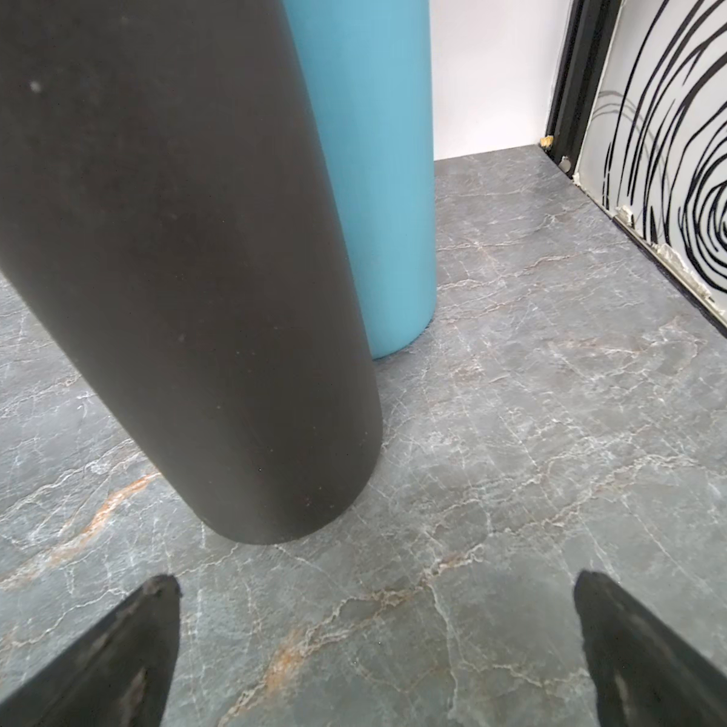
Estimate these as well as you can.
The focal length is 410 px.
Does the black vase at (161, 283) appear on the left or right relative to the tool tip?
Left.
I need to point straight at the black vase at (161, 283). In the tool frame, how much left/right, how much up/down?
4.9cm to the left; 6.2cm up.
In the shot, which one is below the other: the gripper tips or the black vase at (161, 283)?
The gripper tips.
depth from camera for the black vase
9.1cm.
